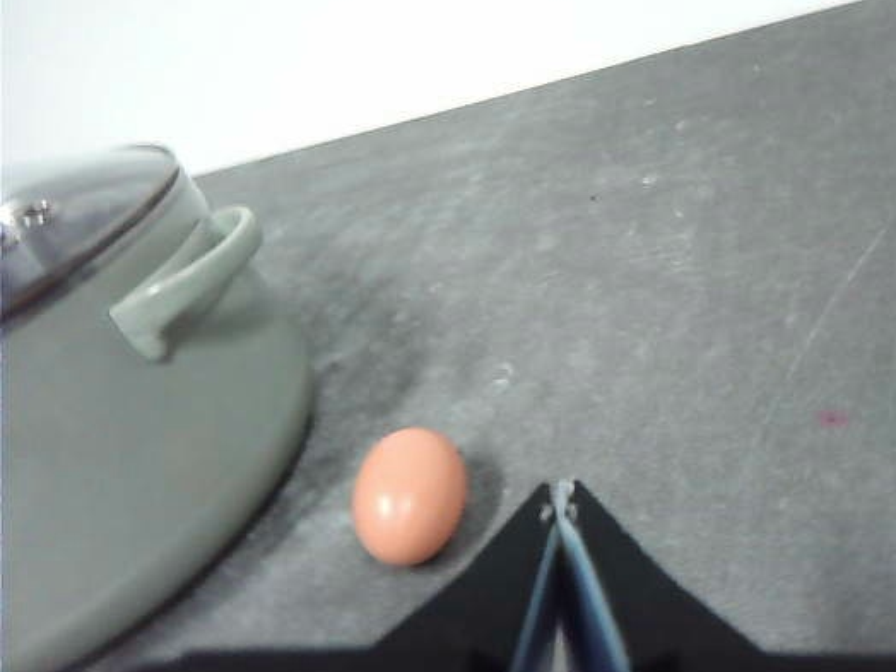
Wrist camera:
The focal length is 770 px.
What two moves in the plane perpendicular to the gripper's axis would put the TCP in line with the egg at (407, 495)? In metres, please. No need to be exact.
0.06 metres to the left / 0.08 metres down.

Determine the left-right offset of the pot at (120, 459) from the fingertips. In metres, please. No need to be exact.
0.16 metres to the left.

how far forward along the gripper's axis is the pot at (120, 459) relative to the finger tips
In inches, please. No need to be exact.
5 inches forward.

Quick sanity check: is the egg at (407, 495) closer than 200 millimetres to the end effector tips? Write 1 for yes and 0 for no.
1

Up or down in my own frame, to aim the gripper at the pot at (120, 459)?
Down.

